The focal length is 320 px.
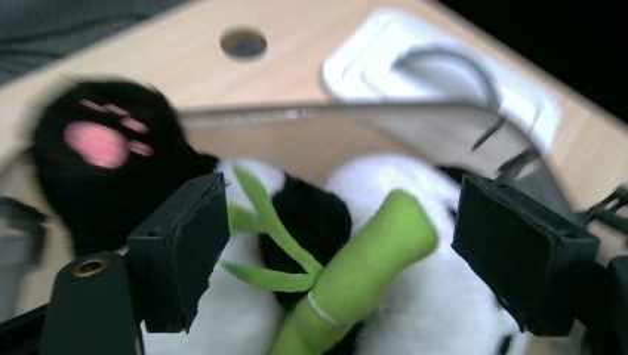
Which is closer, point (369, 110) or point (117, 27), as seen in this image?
point (369, 110)

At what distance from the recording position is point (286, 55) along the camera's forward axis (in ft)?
1.126

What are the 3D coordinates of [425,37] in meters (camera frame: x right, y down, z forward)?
(0.134, -0.168, 0.383)

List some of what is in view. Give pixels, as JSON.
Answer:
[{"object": "toy panda", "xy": [413, 311]}]

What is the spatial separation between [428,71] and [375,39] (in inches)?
2.80

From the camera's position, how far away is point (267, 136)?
159 mm

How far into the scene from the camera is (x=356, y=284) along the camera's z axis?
11.3cm

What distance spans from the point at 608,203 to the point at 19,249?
0.367 m

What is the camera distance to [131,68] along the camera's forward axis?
306mm

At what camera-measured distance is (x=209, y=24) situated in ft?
1.147

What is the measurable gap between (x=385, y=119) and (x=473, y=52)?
0.990 feet

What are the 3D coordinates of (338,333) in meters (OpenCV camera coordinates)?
(0.009, 0.056, 0.115)

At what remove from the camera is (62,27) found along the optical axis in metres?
1.134

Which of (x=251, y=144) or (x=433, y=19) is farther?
(x=433, y=19)

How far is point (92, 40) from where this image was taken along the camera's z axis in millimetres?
1129

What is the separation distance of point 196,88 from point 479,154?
0.252m

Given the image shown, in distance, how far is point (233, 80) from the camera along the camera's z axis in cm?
31.7

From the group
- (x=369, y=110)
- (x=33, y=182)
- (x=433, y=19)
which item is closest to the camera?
(x=33, y=182)
